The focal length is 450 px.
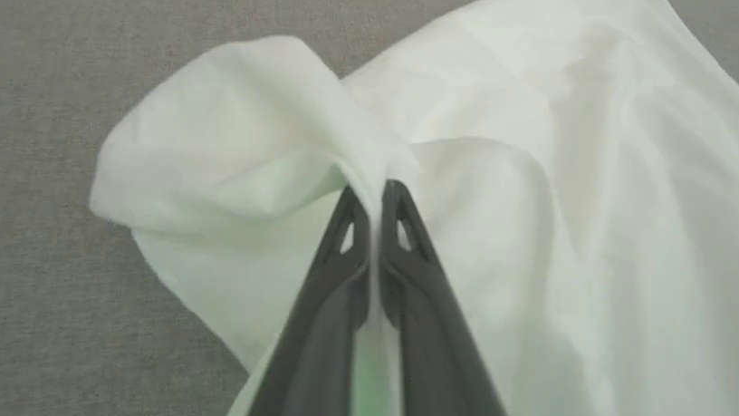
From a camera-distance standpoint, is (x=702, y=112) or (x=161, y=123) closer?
(x=161, y=123)

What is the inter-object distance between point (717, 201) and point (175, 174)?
0.810 feet

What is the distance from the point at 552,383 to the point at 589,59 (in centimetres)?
18.7

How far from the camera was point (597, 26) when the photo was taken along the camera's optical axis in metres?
0.27

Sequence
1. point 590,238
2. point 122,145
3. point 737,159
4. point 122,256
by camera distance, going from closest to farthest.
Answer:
point 122,145
point 122,256
point 590,238
point 737,159

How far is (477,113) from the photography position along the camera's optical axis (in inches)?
8.58

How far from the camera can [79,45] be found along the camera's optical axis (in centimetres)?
21.7

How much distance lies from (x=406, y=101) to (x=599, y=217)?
0.341ft

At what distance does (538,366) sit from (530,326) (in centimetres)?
1.4

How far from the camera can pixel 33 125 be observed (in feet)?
0.62

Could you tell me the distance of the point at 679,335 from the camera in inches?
7.55

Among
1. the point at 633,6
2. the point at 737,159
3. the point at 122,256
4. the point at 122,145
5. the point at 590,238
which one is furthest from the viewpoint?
the point at 633,6

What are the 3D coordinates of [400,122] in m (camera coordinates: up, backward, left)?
(0.039, -0.200, -0.014)

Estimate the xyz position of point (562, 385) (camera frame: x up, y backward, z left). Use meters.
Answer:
(-0.062, -0.162, -0.068)

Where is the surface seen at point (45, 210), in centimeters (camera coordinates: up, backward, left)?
(-0.1, -17.3, 13.0)

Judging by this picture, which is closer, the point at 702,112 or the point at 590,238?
the point at 590,238

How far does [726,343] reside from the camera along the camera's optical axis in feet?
0.63

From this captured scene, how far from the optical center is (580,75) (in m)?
0.25

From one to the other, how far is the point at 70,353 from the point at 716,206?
28.6 cm

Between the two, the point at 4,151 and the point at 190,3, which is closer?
the point at 4,151

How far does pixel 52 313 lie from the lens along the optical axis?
0.16m

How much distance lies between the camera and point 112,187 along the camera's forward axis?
14.3 cm
